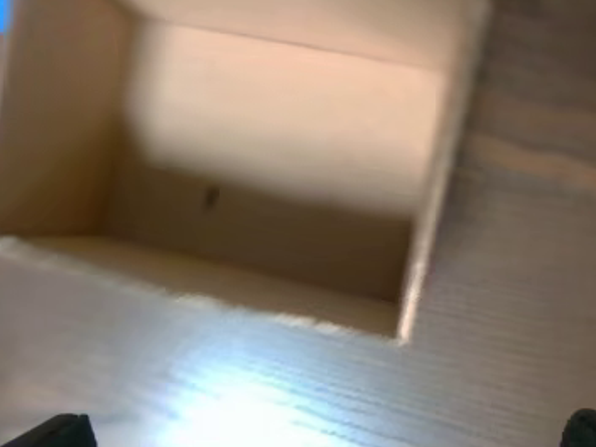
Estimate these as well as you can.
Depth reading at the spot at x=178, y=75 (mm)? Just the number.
327

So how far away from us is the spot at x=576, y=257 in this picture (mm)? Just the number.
285

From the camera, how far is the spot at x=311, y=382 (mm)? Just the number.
311

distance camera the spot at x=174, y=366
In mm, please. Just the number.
326

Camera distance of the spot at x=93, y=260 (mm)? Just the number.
247

